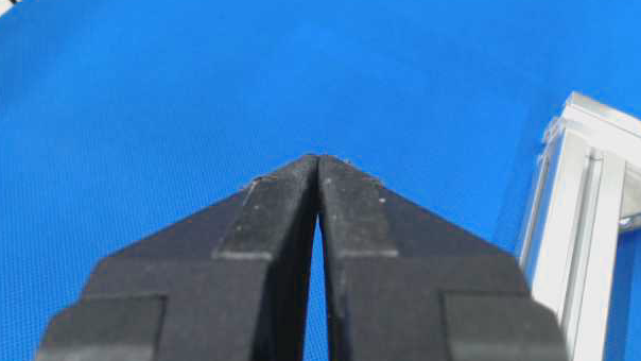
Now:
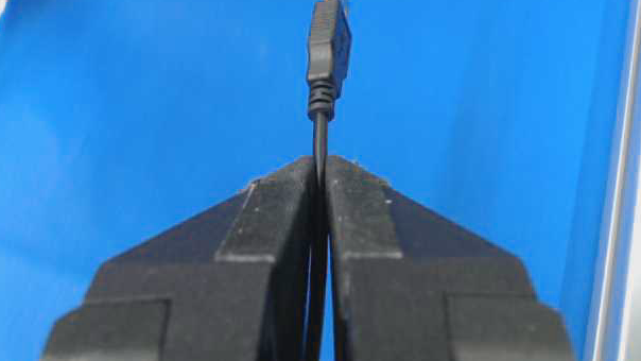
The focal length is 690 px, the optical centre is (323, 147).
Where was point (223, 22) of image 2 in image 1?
[115, 172]
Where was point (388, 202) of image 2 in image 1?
on the gripper
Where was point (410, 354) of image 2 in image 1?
on the gripper
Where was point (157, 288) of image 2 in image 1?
on the gripper
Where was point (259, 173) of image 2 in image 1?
hidden
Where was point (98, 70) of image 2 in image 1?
out of view
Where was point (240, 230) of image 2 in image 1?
on the gripper
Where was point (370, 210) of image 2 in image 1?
on the gripper
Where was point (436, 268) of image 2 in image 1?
on the gripper
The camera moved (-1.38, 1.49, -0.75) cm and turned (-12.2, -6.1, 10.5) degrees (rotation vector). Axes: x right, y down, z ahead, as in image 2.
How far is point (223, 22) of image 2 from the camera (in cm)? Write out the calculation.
In image 1: (115, 172)
Lens distortion: small
Without the rotation = (115, 172) rotated by (12.2, 6.1, -10.5) degrees = (186, 56)
Shift in x = 186 - 223 = -37 px
Pixels from centre = 186 - 323 = -137 px
Depth = (focal length * move right - pixels from centre * move ahead) / shift = (690 * (-1.38) - (-137) * (-0.75)) / (-37) = (-952.2 - 102.75) / (-37) = -1054.95 / (-37) = 28.5 cm
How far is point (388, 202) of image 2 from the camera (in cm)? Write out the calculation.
In image 1: it moves with the camera, so can't triangulate
Depth by eye ≈ 11.4 cm
